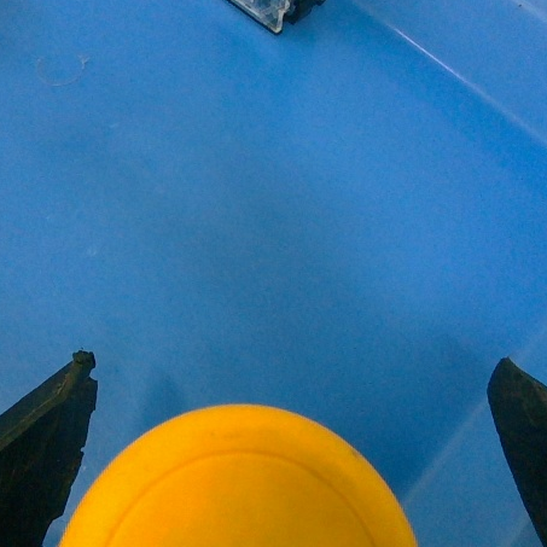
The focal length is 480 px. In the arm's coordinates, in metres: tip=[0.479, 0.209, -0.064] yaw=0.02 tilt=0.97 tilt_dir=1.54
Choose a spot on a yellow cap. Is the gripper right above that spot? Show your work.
Yellow cap: at (222, 475)
Going straight down, the gripper lands at: (275, 398)
Offset right in the image: about -0.014 m
Offset up in the image: about -0.020 m
Image right, in the arm's axes = (cos(yaw), sin(yaw)) = (cos(0.02), sin(0.02)) = (1.000, 0.020)
Image up, in the arm's axes = (-sin(yaw), cos(yaw)) = (-0.020, 1.000)
Move = offset right * image right + offset up * image up = -0.014 * (1.000, 0.020) + (-0.020) * (-0.020, 1.000) = (-0.014, -0.020) m
Target = tip + move = (0.479, 0.209) + (-0.014, -0.020) = (0.465, 0.189) m
Length of the move = sqrt((-0.014)^2 + (-0.020)^2) = 0.024 m
Lined up (within 0.02 m)? 0.024 >= 0.02, so no
